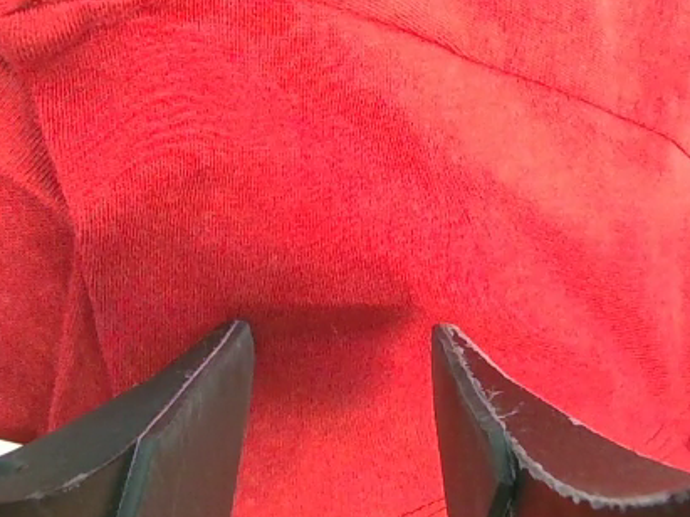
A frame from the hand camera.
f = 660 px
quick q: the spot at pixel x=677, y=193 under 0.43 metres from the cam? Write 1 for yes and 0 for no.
1

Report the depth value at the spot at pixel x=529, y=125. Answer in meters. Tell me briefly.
Maybe 0.156 metres.

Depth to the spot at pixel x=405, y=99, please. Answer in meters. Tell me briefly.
Depth: 0.139 metres.

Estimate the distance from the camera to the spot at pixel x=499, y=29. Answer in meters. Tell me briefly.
The camera is 0.143 metres from the spot at pixel x=499, y=29.

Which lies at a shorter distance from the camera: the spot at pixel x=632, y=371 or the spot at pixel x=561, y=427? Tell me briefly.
The spot at pixel x=561, y=427 is closer.

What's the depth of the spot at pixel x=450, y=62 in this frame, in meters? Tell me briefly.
The depth is 0.142 metres.

